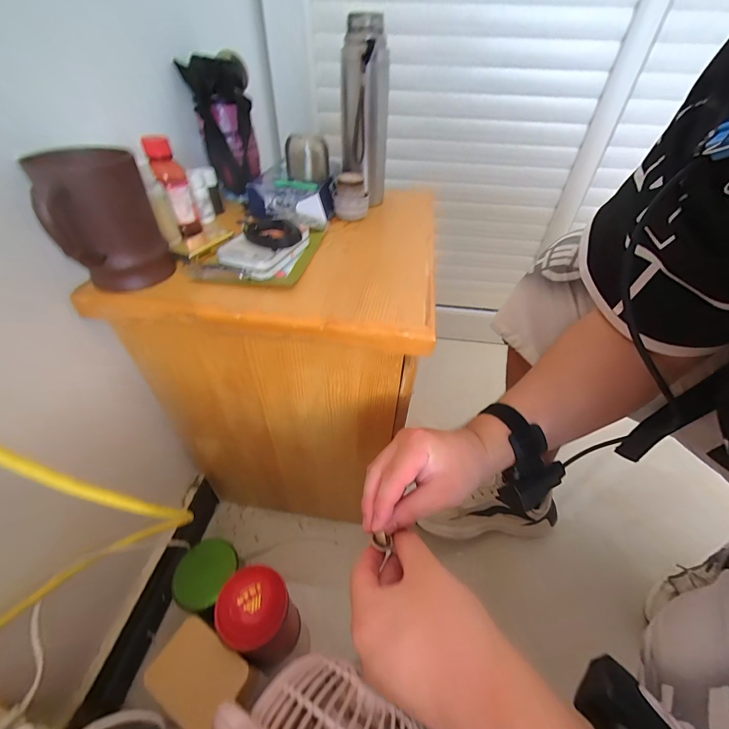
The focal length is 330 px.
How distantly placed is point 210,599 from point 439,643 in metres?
0.389

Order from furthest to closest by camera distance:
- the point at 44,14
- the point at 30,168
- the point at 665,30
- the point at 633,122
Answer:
the point at 633,122 > the point at 665,30 > the point at 44,14 > the point at 30,168

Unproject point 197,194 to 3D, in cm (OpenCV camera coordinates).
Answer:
(-22.4, -22.9, 44.4)

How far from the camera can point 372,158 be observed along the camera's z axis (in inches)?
19.37

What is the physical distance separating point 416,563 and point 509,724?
3.72 inches

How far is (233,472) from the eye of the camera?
57.7 cm

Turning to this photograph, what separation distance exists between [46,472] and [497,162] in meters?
0.926

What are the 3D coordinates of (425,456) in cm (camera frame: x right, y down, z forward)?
(5.4, 8.1, 29.3)

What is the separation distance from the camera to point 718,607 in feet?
1.012

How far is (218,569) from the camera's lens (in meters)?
0.460

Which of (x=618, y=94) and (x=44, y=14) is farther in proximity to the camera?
(x=618, y=94)

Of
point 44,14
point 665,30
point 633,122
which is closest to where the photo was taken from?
point 44,14

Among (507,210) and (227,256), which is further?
(507,210)

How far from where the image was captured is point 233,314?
0.318 m

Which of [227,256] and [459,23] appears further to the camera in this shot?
[459,23]

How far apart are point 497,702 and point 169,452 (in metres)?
0.566

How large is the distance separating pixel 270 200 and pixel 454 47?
0.533 meters

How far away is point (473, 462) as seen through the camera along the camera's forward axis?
30.8 cm

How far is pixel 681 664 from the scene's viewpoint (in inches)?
11.18

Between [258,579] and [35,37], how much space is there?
81.8 centimetres

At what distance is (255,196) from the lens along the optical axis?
46.4cm

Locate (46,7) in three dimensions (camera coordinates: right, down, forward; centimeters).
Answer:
(-41.5, -46.7, 43.1)

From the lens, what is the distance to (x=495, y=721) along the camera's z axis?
0.153m
